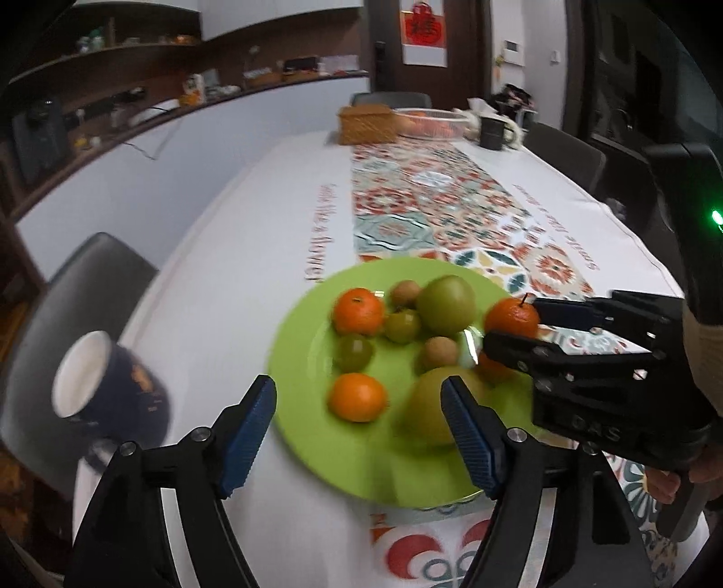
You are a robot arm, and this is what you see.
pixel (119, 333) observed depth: 11.0 in
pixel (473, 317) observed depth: 8.2 in
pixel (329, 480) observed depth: 5.5 in
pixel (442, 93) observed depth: 66.4 in
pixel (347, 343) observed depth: 7.8 in
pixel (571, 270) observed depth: 11.1 in
